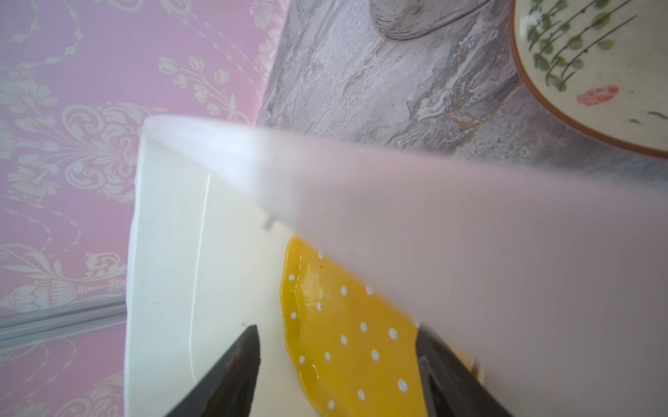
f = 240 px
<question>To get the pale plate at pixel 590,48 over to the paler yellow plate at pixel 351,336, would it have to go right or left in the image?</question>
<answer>Left</answer>
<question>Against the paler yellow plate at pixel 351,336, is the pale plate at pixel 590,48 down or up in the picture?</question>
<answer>Up</answer>
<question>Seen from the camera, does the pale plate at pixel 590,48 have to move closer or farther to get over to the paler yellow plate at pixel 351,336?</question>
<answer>Farther</answer>
